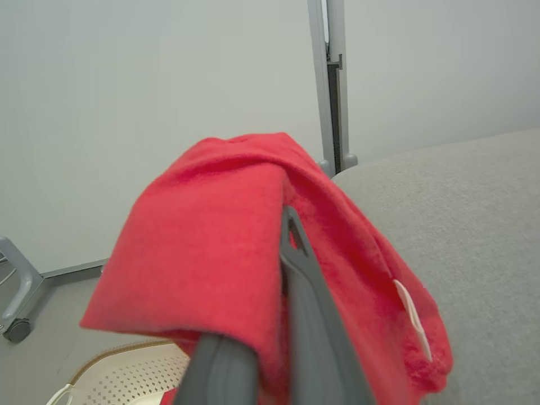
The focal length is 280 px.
(1) how far is it pixel (14, 342) to pixel (153, 160)
[mm]
Solution: approx. 653 millimetres
(2) how far is it the basket at (127, 371) to the seat at (510, 225)
[mm]
Solution: approx. 649 millimetres
(3) how far is it pixel (36, 386) to pixel (405, 58)
[mm]
Solution: approx. 1181 millimetres
(4) how far is it pixel (435, 274) to pixel (487, 37)
[mm]
Solution: approx. 700 millimetres
(5) Quick one: depth of the basket at (127, 371)? [mm]
Solution: approx. 516 millimetres
